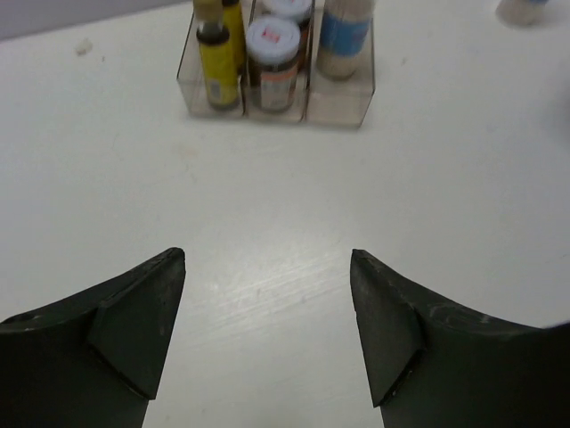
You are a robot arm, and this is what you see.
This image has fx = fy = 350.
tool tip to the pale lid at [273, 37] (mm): 323
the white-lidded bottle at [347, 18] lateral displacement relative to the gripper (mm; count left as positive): -84
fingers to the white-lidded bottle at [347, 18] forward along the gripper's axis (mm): 354
